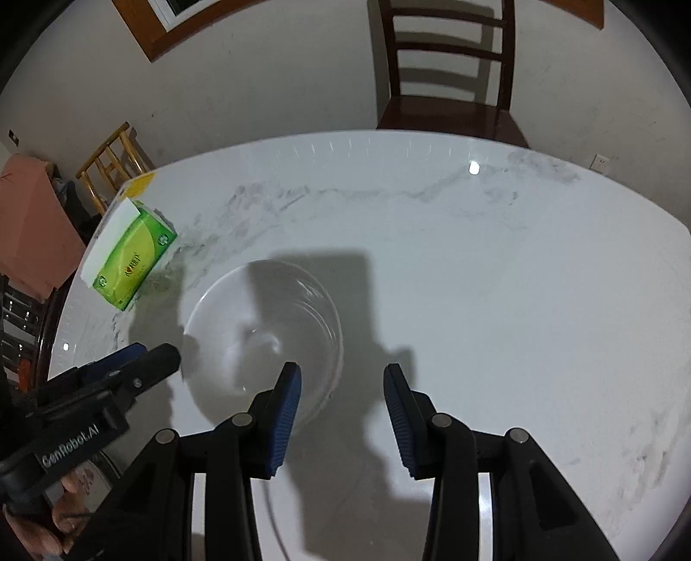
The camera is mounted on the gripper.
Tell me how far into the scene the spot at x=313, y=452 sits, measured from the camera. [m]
0.173 m.
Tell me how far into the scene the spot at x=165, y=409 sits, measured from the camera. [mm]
211 mm.
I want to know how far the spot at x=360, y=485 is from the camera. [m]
0.156 m.
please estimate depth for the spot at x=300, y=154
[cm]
30.7 cm.
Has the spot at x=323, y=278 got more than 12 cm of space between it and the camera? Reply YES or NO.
YES.
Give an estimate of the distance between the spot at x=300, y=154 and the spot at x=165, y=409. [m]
0.341 m.
